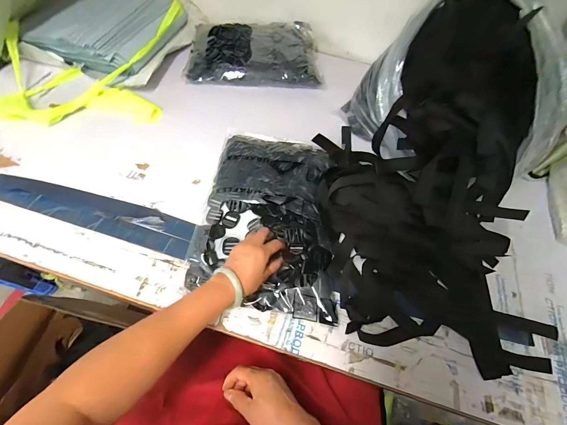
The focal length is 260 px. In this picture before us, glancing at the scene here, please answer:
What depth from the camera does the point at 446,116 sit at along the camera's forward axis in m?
0.47

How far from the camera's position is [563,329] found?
1.565ft

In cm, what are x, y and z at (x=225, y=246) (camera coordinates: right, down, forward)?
(-11.4, 6.6, 50.8)

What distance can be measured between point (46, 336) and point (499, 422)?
1232 millimetres

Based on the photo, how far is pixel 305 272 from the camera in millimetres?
472

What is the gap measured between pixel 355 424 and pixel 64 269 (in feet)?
1.87

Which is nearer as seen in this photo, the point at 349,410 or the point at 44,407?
the point at 44,407

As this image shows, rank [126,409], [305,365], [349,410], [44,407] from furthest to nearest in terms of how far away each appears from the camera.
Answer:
1. [305,365]
2. [349,410]
3. [126,409]
4. [44,407]

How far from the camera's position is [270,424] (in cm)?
34.3

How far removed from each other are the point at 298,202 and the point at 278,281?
15.7cm

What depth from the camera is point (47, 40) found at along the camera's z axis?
0.69 meters

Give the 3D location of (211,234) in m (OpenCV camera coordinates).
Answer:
(-0.144, 0.043, 0.519)

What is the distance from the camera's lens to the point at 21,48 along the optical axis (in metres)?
0.71

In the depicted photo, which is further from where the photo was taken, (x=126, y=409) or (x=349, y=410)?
(x=349, y=410)

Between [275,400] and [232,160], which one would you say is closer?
[275,400]

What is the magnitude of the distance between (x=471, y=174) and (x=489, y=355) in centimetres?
30.7

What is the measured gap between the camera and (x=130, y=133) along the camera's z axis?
0.64 meters

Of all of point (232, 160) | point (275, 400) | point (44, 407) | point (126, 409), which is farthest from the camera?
point (232, 160)

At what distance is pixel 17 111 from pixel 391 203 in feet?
2.87

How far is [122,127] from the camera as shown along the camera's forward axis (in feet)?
2.11

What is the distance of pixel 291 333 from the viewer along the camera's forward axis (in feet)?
1.45

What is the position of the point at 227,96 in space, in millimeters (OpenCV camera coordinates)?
(-159, -328, 736)

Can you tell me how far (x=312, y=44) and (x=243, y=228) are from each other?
63.4 cm
